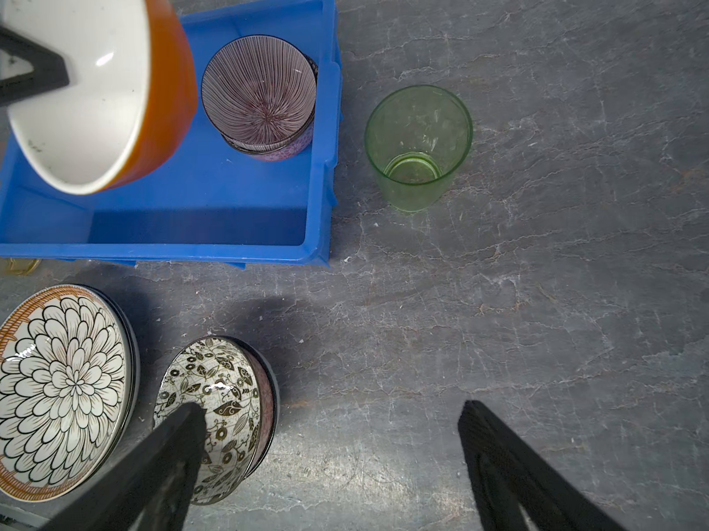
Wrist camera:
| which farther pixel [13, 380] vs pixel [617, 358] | pixel [13, 380] |
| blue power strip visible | 0 |
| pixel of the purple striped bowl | [259, 92] |
